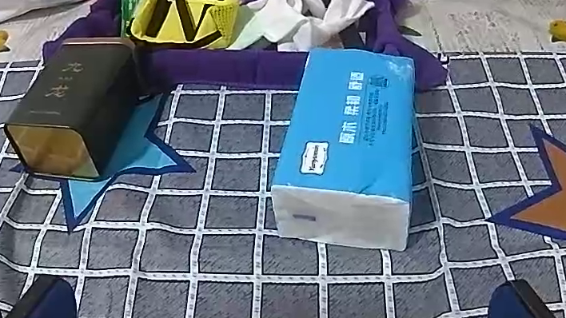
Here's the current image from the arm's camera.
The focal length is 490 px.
estimated depth of the purple towel located at 163,68 (centimetres): 45.0
the blue tissue pack located at 341,179 depth from viewpoint (centimetres): 29.9
grip width for the blue tissue pack located at 341,179 (centimetres): 8.4
